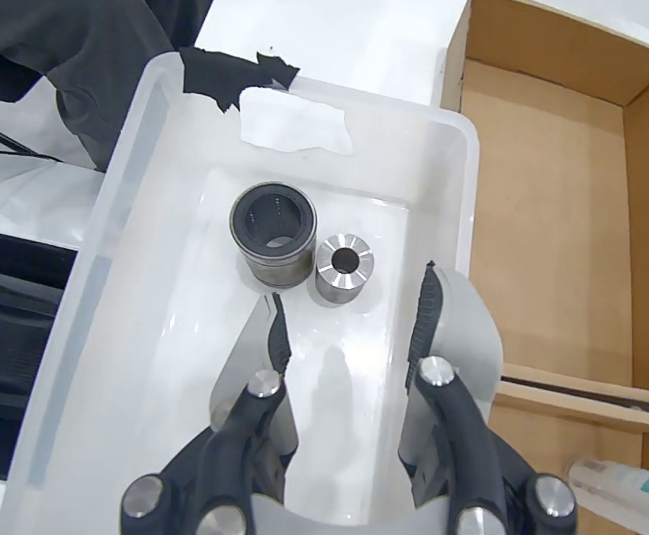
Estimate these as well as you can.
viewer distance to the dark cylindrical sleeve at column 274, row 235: 258 millimeters
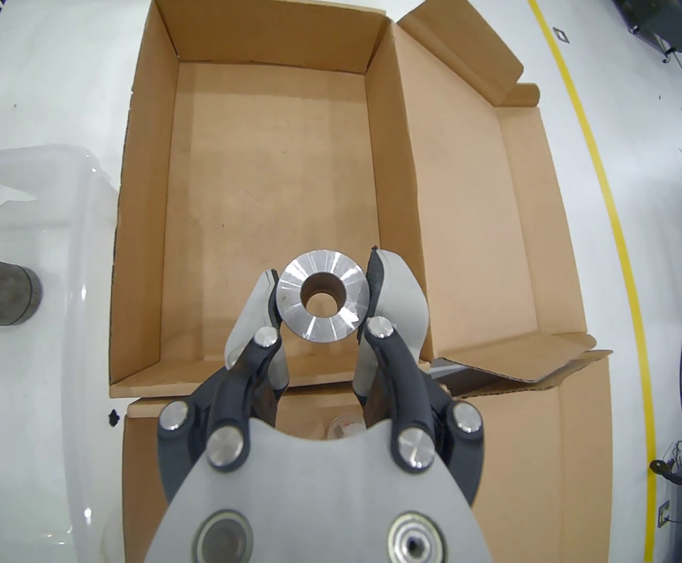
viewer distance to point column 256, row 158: 253 millimeters
